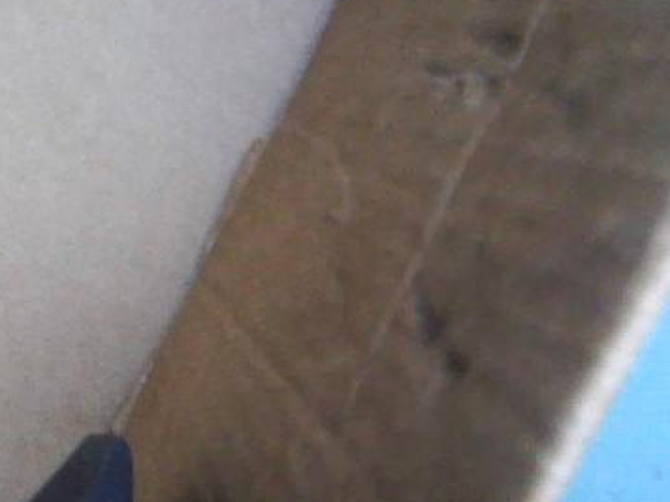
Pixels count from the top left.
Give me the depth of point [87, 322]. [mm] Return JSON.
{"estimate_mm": 170}
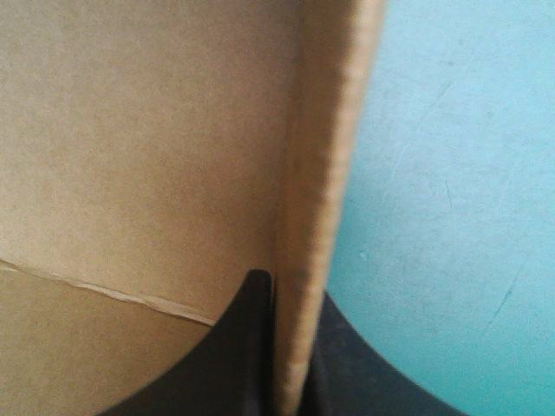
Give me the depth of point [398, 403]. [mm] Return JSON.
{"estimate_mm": 62}
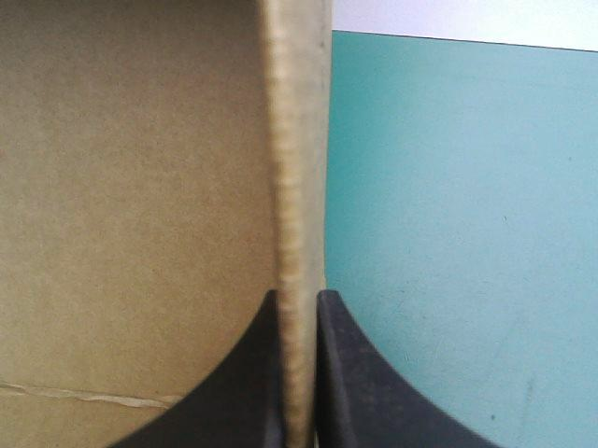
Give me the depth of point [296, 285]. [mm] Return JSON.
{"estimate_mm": 98}
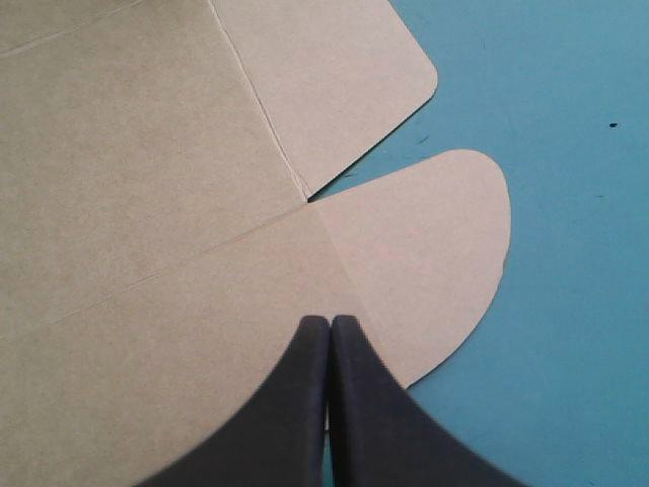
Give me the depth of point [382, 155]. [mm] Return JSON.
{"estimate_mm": 255}
